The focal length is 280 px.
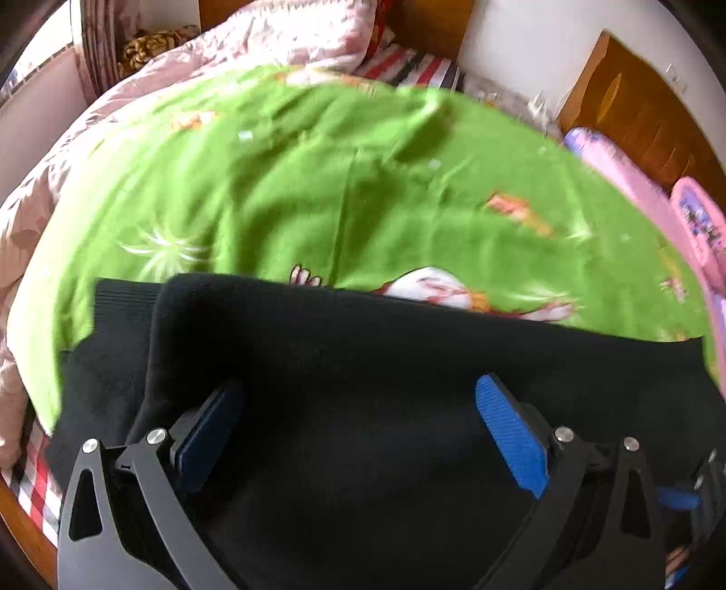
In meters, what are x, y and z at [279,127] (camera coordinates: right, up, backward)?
(-0.060, 0.124, -0.170)

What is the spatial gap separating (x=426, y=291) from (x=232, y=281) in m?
0.095

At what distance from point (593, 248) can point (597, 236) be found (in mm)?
32

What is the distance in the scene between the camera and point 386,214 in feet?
0.533

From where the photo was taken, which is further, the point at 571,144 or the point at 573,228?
the point at 571,144

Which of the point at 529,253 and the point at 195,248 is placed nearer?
the point at 195,248

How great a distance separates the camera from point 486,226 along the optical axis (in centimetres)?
17.4

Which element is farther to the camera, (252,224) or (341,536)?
(252,224)

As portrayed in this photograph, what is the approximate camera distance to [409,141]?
19.5 cm

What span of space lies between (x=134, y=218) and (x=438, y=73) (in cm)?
115.2

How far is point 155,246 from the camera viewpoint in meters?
0.129

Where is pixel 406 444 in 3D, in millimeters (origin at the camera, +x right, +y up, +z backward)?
(18, -58, -100)

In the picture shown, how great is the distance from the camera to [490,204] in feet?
0.612

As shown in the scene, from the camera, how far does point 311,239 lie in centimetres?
14.2

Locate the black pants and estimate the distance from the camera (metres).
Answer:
(363, 363), 0.107 metres

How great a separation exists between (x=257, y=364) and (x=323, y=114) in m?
0.194

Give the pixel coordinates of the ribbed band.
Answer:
(123, 300)

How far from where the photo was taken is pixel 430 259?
0.155 metres

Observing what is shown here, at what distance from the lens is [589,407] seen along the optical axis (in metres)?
0.111
